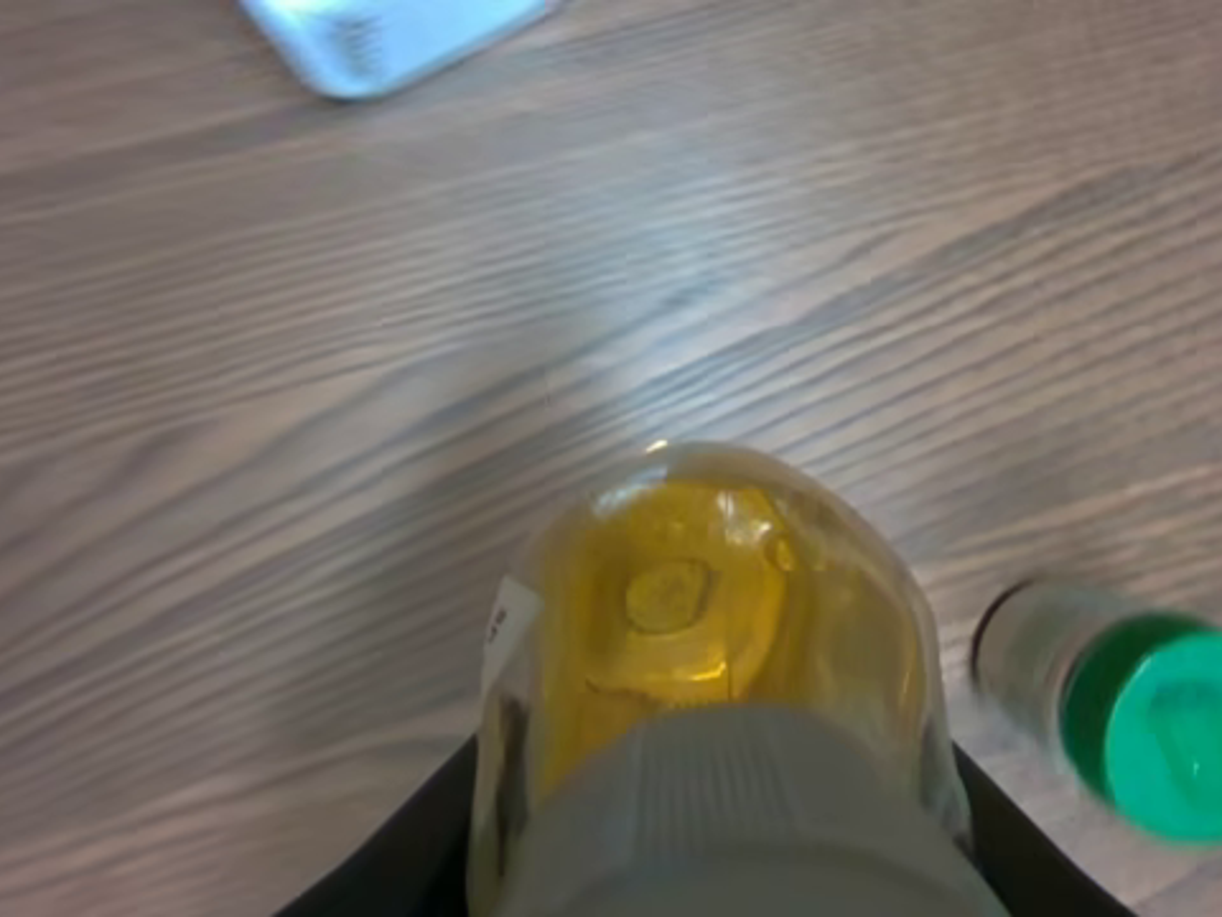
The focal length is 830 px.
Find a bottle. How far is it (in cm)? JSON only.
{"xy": [1146, 691], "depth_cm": 24.0}
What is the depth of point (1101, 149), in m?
0.32
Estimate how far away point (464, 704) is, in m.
0.29
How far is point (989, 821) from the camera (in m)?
0.07
